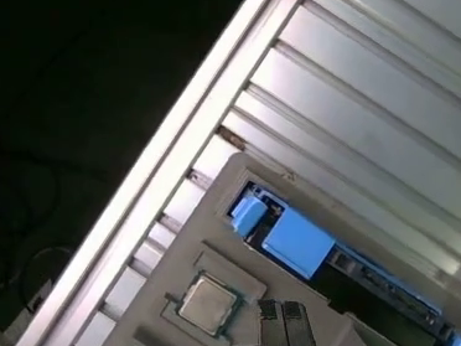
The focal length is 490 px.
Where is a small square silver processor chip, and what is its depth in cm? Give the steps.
Pixel: (207, 304)
Opposite edges: (187, 292), (227, 317)
Size in the image = sqrt((227 - 187)^2 + (317 - 292)^2) = 47 px
Physical size ≈ 3.4 cm
Distance = focal length * physical size / size in the image = 490 * 3.4 / 47 = 35.4 cm
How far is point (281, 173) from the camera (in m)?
0.378
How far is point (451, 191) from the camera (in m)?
0.376
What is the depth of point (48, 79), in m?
1.174
